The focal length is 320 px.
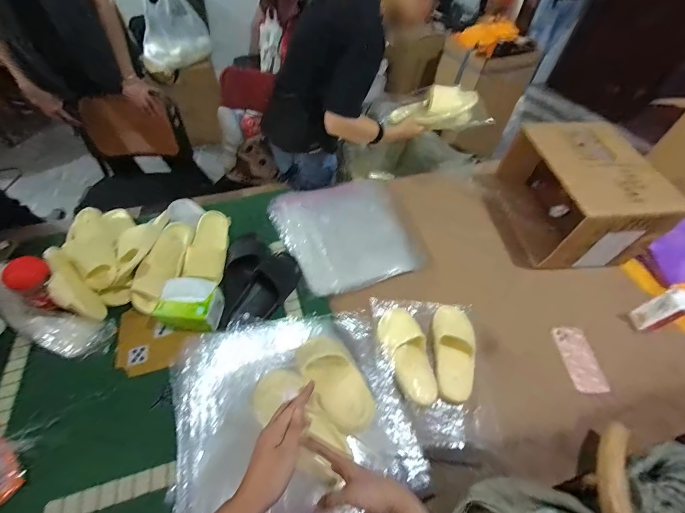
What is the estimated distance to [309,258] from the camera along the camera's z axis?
91.9 cm

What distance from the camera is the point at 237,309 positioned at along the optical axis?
2.540ft

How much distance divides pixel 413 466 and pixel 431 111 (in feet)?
3.001

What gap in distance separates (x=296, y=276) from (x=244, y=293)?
140mm

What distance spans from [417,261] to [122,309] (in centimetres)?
83.0

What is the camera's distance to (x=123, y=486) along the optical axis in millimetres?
595

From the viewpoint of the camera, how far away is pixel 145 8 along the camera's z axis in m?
1.636

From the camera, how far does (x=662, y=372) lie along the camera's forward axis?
0.739 m

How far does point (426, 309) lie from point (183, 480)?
639 mm

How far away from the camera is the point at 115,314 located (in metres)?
0.799

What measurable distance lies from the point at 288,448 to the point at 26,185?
212.8 centimetres

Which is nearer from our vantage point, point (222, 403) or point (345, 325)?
point (222, 403)

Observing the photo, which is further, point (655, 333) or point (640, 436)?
point (655, 333)

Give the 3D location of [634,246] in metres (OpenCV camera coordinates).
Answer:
(0.777, -0.026, 0.849)

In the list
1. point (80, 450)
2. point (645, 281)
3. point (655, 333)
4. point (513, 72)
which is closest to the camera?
point (80, 450)

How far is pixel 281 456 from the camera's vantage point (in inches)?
14.58

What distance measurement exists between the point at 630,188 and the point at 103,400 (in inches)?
52.03

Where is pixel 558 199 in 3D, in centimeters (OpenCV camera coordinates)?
(72.3, -19.1, 106.8)

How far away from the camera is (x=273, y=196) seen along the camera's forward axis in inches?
41.29

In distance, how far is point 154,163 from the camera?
1.518m

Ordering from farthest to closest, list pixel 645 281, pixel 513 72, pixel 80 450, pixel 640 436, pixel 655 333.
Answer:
pixel 513 72
pixel 645 281
pixel 655 333
pixel 640 436
pixel 80 450

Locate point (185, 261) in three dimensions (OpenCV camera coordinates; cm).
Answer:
(-41.0, 1.3, 83.7)

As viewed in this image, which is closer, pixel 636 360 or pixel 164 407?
pixel 164 407
